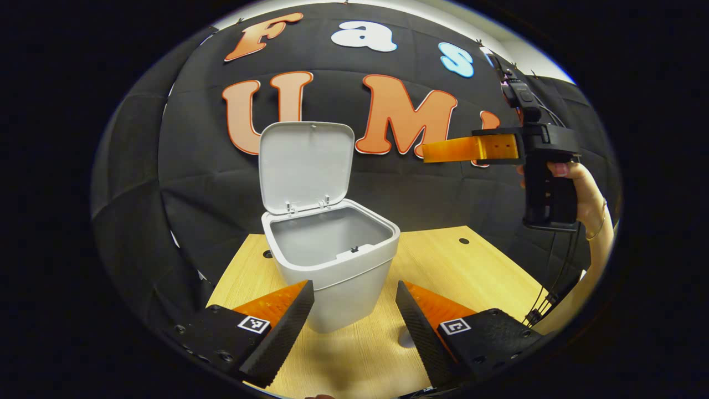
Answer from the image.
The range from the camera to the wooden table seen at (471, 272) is 56 cm.
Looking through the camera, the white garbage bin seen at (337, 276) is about 24 cm away.
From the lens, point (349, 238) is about 50 cm away.
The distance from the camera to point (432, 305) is 9 cm.
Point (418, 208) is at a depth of 77 cm.
